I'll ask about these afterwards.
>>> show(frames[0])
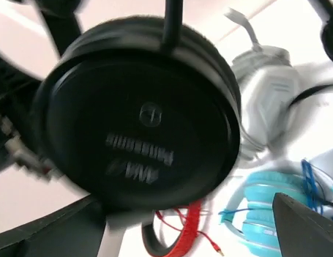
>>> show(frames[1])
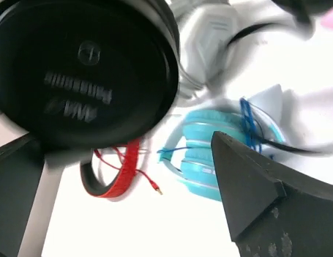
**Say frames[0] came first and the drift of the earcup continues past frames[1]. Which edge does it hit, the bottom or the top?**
the top

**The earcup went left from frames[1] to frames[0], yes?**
no

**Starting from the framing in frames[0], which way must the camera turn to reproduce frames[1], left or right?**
right

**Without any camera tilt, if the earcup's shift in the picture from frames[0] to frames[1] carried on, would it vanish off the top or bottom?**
top

